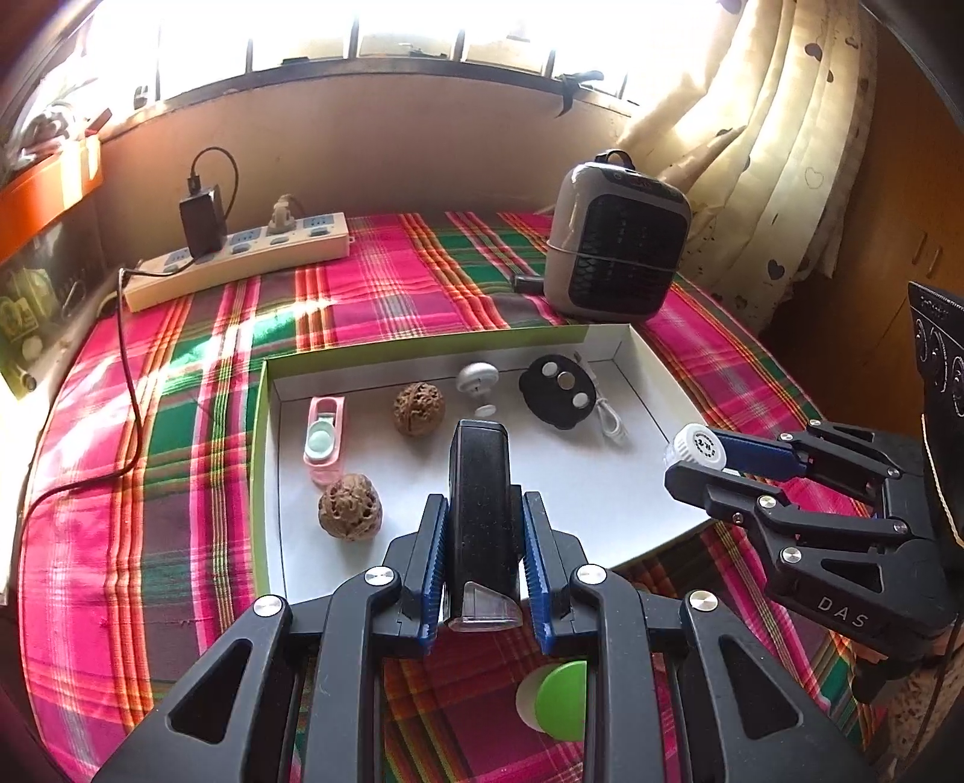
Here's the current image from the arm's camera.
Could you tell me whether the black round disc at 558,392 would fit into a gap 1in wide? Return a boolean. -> false
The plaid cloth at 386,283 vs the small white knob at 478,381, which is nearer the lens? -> The small white knob, it seems.
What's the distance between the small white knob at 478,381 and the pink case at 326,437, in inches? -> Roughly 3.5in in a straight line.
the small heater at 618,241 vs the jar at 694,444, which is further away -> The more distant is the small heater.
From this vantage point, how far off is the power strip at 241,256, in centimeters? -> I'd say 27.8cm.
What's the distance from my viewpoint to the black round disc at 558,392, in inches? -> It's 8.6in away.
